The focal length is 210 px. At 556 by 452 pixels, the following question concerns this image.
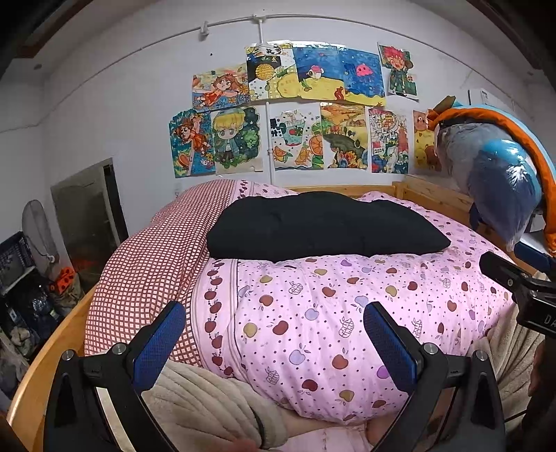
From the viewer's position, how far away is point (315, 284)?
0.303 m

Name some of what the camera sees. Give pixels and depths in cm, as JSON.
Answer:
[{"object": "pink apple-print quilt", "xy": [348, 306], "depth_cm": 25.9}, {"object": "red checked quilt", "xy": [153, 264], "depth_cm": 36.7}, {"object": "black garment", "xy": [323, 227], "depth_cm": 40.5}, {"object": "beige fleece blanket", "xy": [195, 403], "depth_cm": 17.6}]

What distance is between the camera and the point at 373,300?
259 millimetres

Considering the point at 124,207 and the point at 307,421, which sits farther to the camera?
the point at 124,207

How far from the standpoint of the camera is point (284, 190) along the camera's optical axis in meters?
0.856

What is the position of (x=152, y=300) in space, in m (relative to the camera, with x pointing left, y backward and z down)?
(0.202, -0.300, 0.096)

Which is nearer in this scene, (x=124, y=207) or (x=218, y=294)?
(x=218, y=294)

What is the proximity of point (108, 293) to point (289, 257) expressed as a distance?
0.349 metres

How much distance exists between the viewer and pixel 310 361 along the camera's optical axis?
0.227 meters

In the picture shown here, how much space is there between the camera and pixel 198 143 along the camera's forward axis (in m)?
1.026

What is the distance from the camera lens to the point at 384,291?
0.269m

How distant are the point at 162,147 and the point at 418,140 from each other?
1537mm

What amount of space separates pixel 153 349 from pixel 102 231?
64.48 inches

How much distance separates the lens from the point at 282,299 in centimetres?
28.7

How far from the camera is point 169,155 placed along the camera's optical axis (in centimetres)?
104.8

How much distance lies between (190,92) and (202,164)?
1.443ft

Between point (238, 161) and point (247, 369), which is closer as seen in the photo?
point (247, 369)

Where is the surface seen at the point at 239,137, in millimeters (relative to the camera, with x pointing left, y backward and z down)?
(187, -1018, -546)
